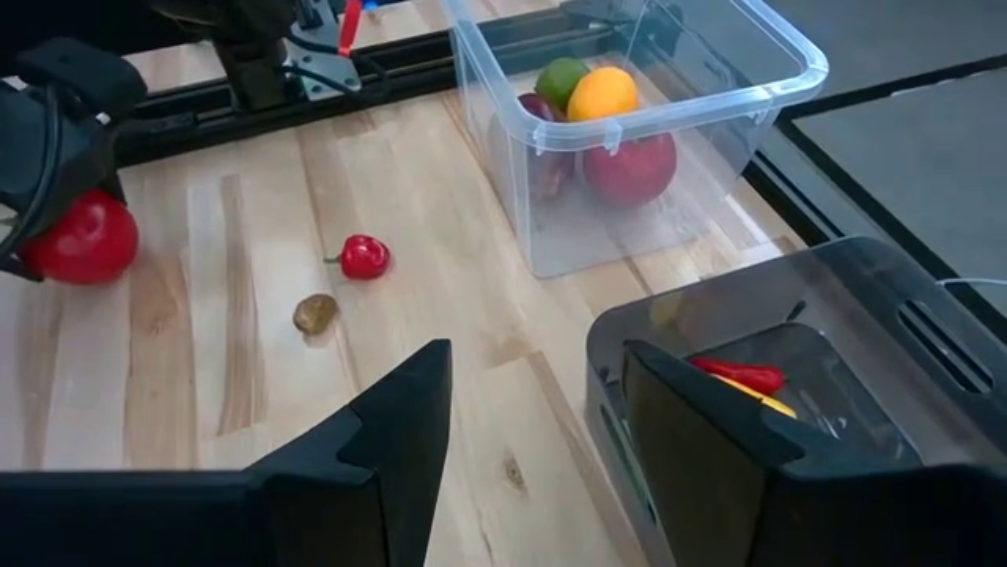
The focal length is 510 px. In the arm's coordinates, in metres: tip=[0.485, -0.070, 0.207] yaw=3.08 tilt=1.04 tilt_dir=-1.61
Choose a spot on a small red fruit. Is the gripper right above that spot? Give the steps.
Small red fruit: at (627, 175)
Where the gripper would land: (531, 559)
Error right in the image ~ 0.060 m
Error up in the image ~ 0.181 m
Image right, in the arm's axes = (cos(yaw), sin(yaw)) = (cos(3.08), sin(3.08)) = (-0.998, 0.062)
Image up, in the arm's axes = (-sin(yaw), cos(yaw)) = (-0.062, -0.998)
Move = error right * image right + error up * image up = 0.060 * (-0.998, 0.062) + 0.181 * (-0.062, -0.998) = (-0.071, -0.177) m
New position = tip + move = (0.485, -0.070) + (-0.071, -0.177) = (0.414, -0.247) m
Distance to move = sqrt((-0.071)**2 + (-0.177)**2) = 0.191 m
Lined up (within 0.02 m)? 0.191 >= 0.02, so no
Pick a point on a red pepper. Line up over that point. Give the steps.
Red pepper: at (763, 378)
Where the gripper would land: (531, 559)
Error right in the image ~ 0.145 m
Error up in the image ~ 0.095 m
Image right, in the arm's axes = (cos(yaw), sin(yaw)) = (cos(3.08), sin(3.08)) = (-0.998, 0.062)
Image up, in the arm's axes = (-sin(yaw), cos(yaw)) = (-0.062, -0.998)
Move = error right * image right + error up * image up = 0.145 * (-0.998, 0.062) + 0.095 * (-0.062, -0.998) = (-0.151, -0.086) m
New position = tip + move = (0.485, -0.070) + (-0.151, -0.086) = (0.334, -0.156) m
Distance to move = sqrt((-0.151)**2 + (-0.086)**2) = 0.174 m
Lined up already (within 0.02 m)? 0.174 >= 0.02, so no
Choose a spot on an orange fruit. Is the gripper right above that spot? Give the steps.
Orange fruit: at (603, 96)
Where the gripper would land: (531, 559)
Error right in the image ~ 0.068 m
Error up in the image ~ 0.323 m
Image right, in the arm's axes = (cos(yaw), sin(yaw)) = (cos(3.08), sin(3.08)) = (-0.998, 0.062)
Image up, in the arm's axes = (-sin(yaw), cos(yaw)) = (-0.062, -0.998)
Move = error right * image right + error up * image up = 0.068 * (-0.998, 0.062) + 0.323 * (-0.062, -0.998) = (-0.088, -0.318) m
New position = tip + move = (0.485, -0.070) + (-0.088, -0.318) = (0.397, -0.388) m
Distance to move = sqrt((-0.088)**2 + (-0.318)**2) = 0.330 m
Lined up (within 0.02 m)? 0.330 >= 0.02, so no
